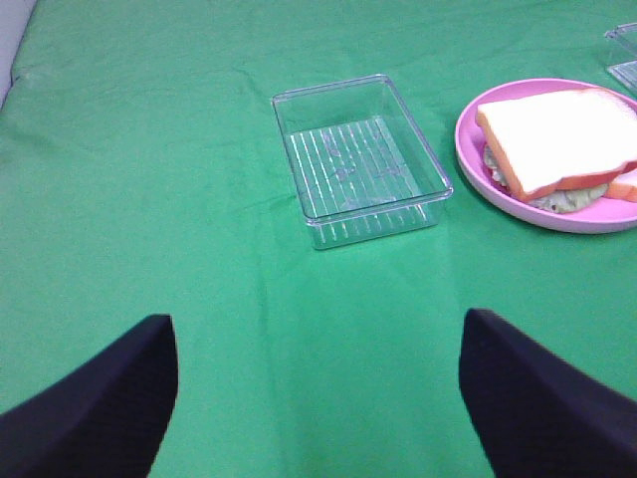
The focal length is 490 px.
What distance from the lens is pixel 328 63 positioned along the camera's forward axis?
65.2 centimetres

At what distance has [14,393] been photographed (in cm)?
37.6

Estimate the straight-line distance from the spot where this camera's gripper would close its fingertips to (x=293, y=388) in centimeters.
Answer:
26.4

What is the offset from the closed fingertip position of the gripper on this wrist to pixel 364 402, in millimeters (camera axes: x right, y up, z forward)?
(35, -102, 236)

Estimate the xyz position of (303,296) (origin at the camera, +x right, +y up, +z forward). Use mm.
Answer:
(-12, -67, 418)

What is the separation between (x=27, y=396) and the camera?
1.226 ft

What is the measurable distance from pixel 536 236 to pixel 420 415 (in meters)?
0.20

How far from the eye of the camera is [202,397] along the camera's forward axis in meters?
0.37

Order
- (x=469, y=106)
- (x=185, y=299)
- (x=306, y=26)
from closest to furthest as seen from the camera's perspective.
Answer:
(x=185, y=299) → (x=469, y=106) → (x=306, y=26)

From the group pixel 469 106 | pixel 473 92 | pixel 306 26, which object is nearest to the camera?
pixel 469 106

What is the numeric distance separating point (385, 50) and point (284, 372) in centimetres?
46.6

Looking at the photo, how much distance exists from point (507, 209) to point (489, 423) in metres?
0.38

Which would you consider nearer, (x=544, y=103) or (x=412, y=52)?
(x=544, y=103)

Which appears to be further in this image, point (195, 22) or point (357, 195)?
point (195, 22)

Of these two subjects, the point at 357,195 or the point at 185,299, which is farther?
the point at 357,195

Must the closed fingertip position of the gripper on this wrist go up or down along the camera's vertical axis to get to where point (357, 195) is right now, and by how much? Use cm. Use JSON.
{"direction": "up", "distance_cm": 5.3}

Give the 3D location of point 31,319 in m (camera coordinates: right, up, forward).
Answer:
(-0.241, -0.086, 0.418)

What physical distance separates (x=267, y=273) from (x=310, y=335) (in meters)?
0.07

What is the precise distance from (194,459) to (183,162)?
1.009ft

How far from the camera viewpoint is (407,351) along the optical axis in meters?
0.38

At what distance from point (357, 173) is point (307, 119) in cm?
9.7

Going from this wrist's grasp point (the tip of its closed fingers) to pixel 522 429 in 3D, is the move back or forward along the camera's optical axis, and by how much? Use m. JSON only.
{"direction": "back", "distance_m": 0.029}

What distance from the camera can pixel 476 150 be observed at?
512 millimetres

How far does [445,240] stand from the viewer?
0.45 m

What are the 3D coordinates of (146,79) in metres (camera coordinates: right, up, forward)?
(-0.223, 0.182, 0.651)

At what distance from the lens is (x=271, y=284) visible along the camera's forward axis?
0.43 meters

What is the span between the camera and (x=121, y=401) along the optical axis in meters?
0.09
